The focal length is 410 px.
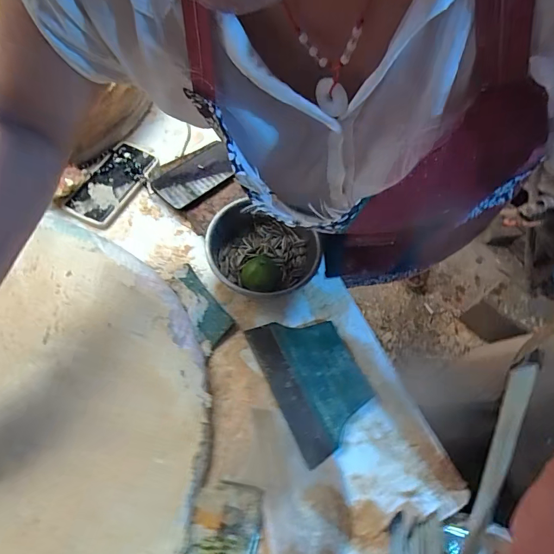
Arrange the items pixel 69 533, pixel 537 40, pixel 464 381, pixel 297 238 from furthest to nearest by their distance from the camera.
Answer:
pixel 464 381, pixel 297 238, pixel 69 533, pixel 537 40

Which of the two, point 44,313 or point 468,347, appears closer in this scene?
point 44,313

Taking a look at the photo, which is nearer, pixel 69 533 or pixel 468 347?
pixel 69 533

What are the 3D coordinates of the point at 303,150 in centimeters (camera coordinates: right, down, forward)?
(2.0, -9.8, 31.4)

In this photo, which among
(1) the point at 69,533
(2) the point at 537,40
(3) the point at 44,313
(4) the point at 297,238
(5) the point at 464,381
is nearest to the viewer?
(2) the point at 537,40

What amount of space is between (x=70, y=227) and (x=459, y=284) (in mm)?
1289

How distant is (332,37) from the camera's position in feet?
0.755

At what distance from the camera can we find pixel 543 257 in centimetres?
146.7

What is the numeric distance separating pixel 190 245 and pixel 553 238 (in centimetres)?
139.9

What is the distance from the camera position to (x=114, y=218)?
649mm

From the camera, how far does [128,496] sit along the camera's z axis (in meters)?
0.467

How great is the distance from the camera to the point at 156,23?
0.265 metres

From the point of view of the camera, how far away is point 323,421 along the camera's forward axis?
1.745 ft

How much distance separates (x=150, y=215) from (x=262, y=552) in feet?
1.630

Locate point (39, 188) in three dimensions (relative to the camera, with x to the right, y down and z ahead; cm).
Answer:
(-24.4, -9.1, 41.9)

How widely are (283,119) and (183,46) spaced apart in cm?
8.4

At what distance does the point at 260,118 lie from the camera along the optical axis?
0.297 m

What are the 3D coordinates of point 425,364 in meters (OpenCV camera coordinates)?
(0.496, 0.291, 1.362)

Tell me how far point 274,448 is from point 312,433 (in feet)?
0.170

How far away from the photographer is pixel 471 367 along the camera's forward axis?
1335 mm

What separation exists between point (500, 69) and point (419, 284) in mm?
1305

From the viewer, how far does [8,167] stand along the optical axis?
1.264 ft

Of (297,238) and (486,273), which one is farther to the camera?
(486,273)
